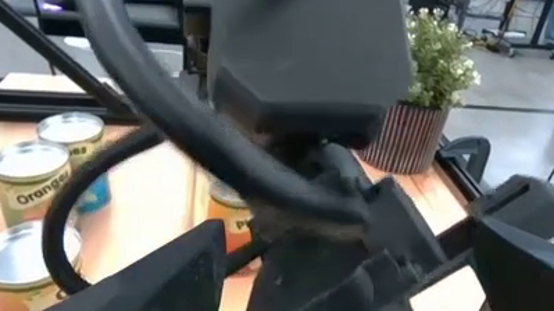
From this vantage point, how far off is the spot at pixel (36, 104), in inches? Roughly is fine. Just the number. 29
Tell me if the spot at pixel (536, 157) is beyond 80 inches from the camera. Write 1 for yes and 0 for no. 1
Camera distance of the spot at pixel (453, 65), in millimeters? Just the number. 595
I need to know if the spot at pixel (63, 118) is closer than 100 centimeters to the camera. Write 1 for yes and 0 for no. 1
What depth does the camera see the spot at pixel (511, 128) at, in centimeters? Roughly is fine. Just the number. 297
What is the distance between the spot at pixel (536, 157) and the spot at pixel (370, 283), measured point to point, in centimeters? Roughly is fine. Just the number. 296
